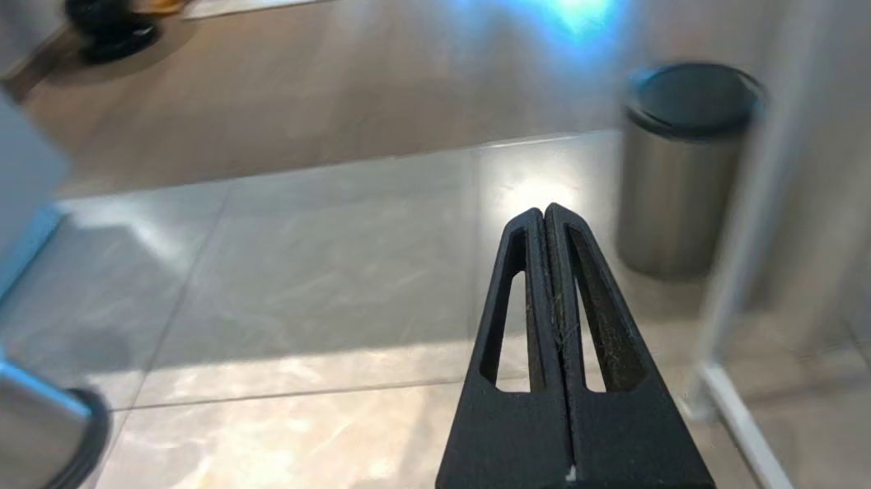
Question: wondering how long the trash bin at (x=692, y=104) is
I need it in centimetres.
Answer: 35.5 centimetres

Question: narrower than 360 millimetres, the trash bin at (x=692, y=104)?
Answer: yes

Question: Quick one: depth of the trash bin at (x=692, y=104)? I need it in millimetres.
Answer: 761 millimetres

